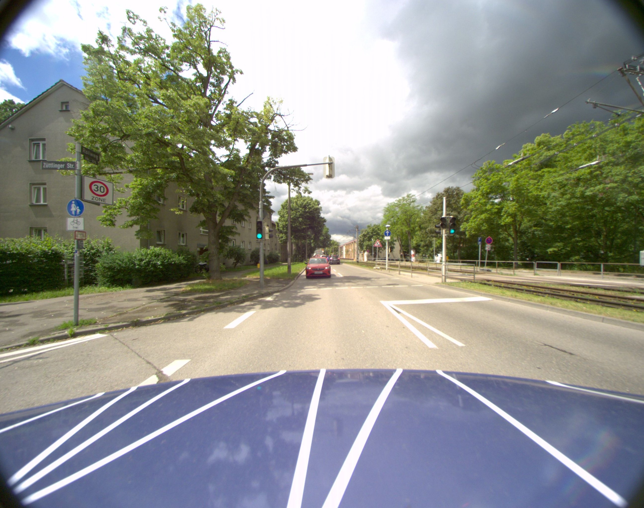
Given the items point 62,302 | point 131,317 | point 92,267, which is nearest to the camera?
point 131,317

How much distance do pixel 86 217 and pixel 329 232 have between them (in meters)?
55.6

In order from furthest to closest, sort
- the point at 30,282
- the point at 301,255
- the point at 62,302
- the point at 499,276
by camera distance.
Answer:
the point at 301,255, the point at 499,276, the point at 30,282, the point at 62,302

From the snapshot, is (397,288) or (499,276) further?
(499,276)

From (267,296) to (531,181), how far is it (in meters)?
26.9

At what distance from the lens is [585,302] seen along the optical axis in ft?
22.8

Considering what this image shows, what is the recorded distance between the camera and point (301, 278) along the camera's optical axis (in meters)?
16.2

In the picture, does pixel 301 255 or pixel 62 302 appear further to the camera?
pixel 301 255

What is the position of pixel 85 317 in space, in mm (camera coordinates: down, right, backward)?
(1735, -6810, -6481)

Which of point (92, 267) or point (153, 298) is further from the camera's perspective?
point (92, 267)

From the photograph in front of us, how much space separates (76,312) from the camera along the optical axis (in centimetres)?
684

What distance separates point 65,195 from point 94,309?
40.1ft

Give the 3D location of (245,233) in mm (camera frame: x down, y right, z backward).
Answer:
(-3019, -9984, -29003)

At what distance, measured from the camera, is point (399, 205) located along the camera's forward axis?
48167 mm

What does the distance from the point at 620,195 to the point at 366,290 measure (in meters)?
17.4

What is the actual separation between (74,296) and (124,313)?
4.91 m

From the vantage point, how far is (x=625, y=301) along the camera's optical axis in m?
7.18

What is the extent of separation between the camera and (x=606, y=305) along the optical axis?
6455 millimetres

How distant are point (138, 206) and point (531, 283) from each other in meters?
18.1

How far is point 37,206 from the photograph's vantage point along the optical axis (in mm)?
14069

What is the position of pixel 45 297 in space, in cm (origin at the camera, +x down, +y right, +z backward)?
(157, -1077, -877)

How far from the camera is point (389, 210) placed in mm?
53256

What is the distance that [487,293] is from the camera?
299 inches
